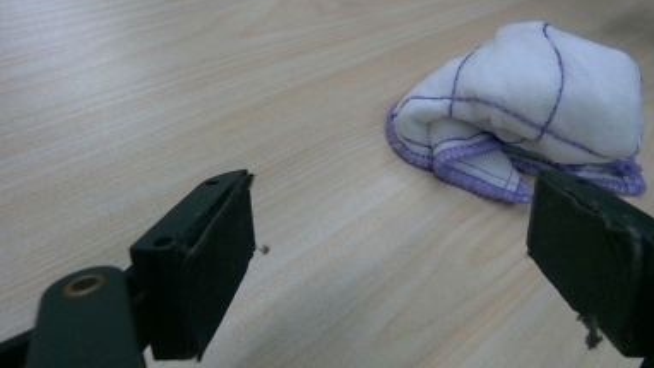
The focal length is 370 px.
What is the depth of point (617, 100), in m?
0.151
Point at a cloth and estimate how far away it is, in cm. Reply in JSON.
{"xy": [524, 106], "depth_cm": 15.3}
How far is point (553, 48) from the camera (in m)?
0.159
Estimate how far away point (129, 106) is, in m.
0.173
